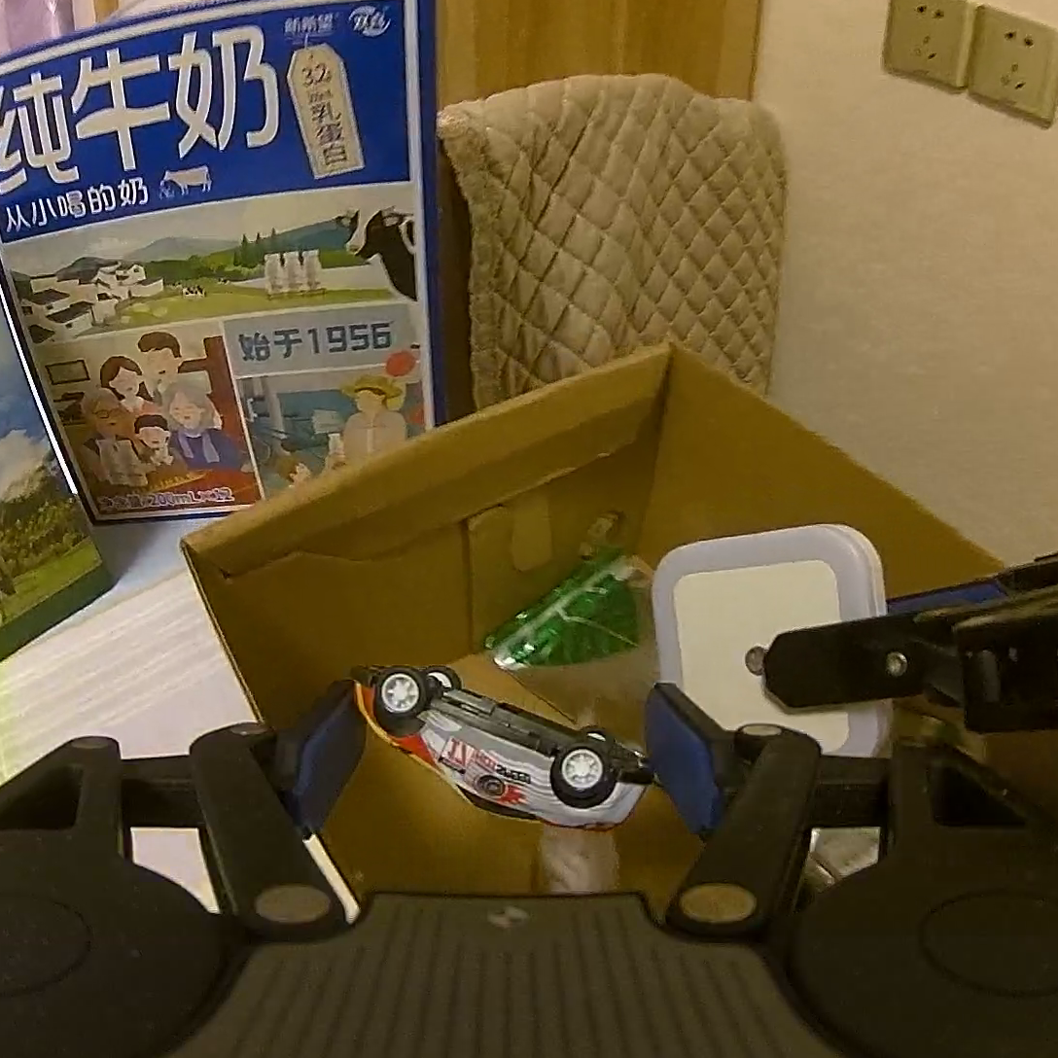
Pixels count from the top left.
If a gradient fades the image to black at its top edge, which of the cow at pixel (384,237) or the toy car would be dimmed more? Answer: The cow.
With y measured upward from the image's bottom edge, which of the toy car or the cow comes first when sorting by y ascending? Answer: The toy car.
